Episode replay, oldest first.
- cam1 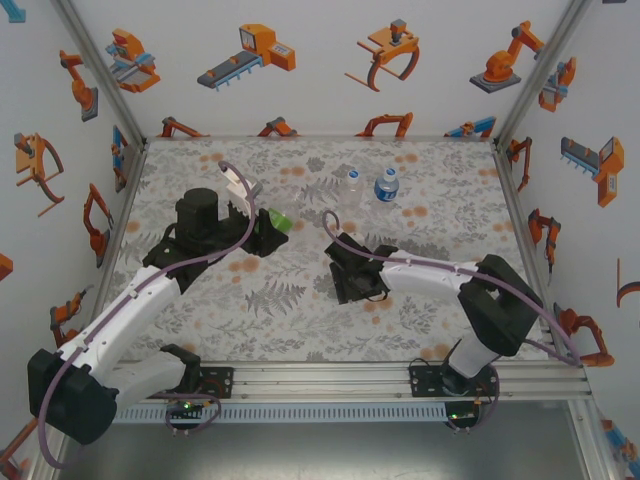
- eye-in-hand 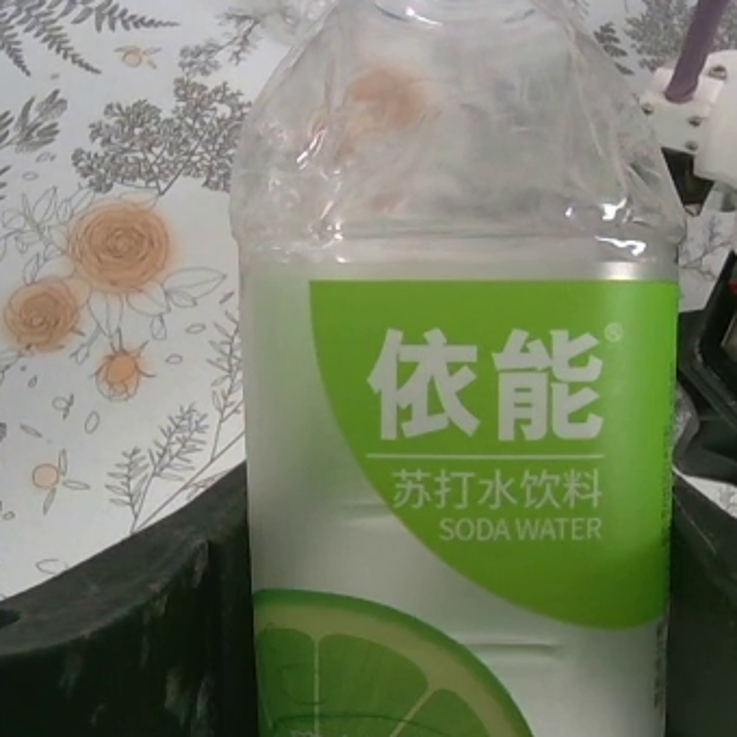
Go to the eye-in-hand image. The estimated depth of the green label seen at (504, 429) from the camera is 9.3 cm.
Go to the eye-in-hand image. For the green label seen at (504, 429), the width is 3.7 cm.
